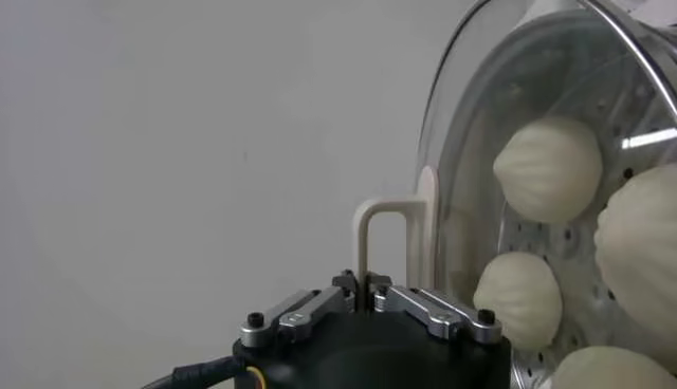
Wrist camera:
the surface at [149, 313]–the surface at [278, 153] distance: 0.30 m
the surface at [37, 17] camera distance: 0.54 m
the surface at [149, 313] depth: 0.50 m
